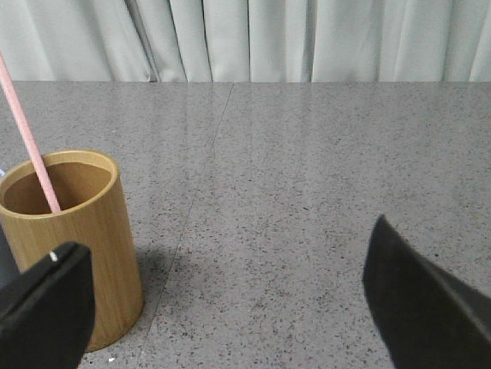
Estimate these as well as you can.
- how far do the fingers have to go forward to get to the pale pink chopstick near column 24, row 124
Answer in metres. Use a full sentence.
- Along where the gripper points, the separation between its tips and the pale pink chopstick near column 24, row 124 is 0.195 m.
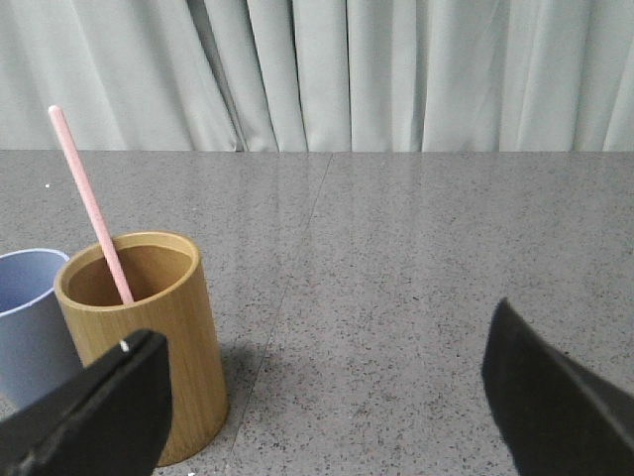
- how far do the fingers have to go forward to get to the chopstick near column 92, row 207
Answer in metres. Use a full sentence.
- Along where the gripper points, the separation between its tips and the chopstick near column 92, row 207 is 0.194 m.
